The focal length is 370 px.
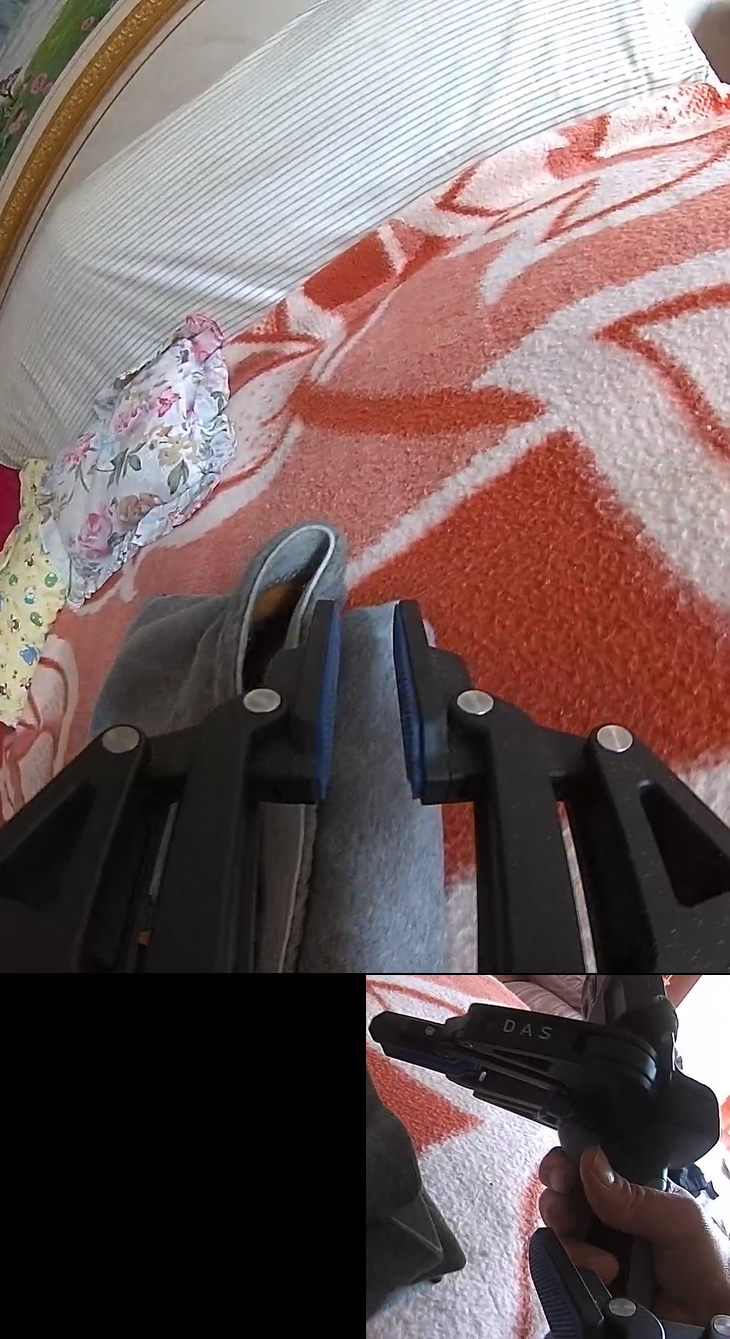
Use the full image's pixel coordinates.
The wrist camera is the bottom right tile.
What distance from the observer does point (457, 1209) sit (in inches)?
10.77

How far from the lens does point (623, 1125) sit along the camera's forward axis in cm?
15.1

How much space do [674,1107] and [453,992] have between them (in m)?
0.436

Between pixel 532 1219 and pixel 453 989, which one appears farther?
pixel 453 989

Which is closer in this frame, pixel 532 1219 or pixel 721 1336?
pixel 721 1336

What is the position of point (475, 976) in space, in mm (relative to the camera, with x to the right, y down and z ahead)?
(-111, -311, 590)

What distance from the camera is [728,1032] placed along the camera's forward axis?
6.924 ft

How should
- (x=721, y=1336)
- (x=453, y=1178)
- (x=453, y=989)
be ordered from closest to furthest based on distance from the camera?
1. (x=721, y=1336)
2. (x=453, y=1178)
3. (x=453, y=989)

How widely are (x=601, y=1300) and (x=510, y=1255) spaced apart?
209 mm

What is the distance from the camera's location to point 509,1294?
0.268 m

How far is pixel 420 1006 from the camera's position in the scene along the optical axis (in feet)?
1.322

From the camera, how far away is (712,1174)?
4.577 feet

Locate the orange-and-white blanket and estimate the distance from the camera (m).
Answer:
[495,1165], 0.331 m

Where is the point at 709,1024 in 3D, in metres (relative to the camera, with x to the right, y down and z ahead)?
(1.066, -0.782, 2.125)

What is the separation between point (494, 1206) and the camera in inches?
11.90

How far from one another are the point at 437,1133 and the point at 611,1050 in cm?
21.2

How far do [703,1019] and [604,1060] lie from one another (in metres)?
2.369

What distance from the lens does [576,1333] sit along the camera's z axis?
0.262 feet
